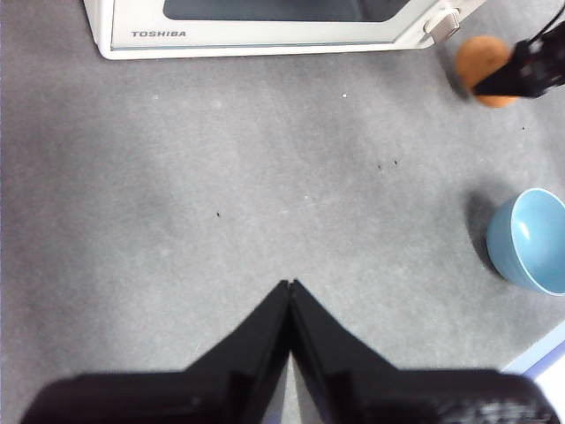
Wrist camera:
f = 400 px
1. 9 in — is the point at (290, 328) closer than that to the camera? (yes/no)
yes
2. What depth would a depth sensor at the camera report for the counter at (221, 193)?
~14.0 in
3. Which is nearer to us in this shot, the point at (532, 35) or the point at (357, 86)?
the point at (357, 86)
